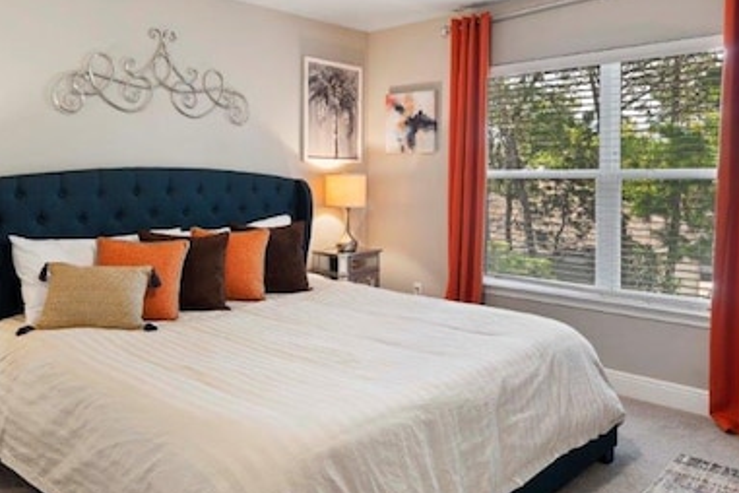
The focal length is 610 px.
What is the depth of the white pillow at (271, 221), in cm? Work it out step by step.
Endpoints: (245, 226), (292, 218)
True size ≈ 31.1 cm
Size in pixels = √((292 − 245)² + (226 − 218)²) = 48 px
Depth = focal length × true size / size in pixels = 610 × 31.1 / 48 = 395.2 cm
